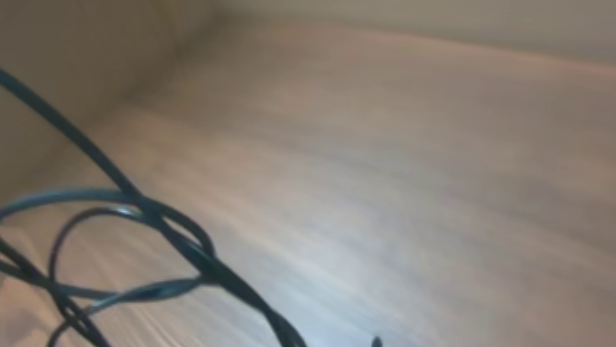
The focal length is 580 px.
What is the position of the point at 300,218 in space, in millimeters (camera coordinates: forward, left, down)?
(647, 10, 51)

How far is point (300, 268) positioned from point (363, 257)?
68 millimetres

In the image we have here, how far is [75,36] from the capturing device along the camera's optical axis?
3.139ft

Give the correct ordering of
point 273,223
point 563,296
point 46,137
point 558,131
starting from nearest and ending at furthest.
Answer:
1. point 563,296
2. point 558,131
3. point 273,223
4. point 46,137

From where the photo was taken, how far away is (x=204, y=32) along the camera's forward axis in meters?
1.09

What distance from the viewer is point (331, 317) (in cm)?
54.2

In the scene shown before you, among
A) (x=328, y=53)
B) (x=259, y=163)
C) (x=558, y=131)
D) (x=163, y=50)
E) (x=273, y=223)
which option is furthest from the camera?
(x=163, y=50)

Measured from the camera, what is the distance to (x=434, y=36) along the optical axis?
2.623 ft

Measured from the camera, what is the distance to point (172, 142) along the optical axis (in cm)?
85.7

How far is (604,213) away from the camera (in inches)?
20.37

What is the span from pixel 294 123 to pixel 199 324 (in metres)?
0.31

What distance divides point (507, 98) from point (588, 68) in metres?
0.09

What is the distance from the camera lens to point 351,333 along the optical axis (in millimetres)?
522

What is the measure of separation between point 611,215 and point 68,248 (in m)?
0.65

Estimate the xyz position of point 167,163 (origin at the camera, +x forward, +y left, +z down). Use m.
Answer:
(0.824, 0.205, -0.014)

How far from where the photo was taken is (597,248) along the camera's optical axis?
49.5cm

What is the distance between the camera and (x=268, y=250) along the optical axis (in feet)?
2.08

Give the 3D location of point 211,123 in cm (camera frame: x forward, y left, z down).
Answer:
(85.6, 14.6, -7.5)

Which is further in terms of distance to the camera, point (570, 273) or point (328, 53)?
point (328, 53)

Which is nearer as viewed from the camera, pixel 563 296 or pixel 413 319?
pixel 563 296

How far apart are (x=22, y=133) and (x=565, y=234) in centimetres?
83.0

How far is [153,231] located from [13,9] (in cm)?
45.3

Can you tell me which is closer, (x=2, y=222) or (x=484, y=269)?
(x=484, y=269)
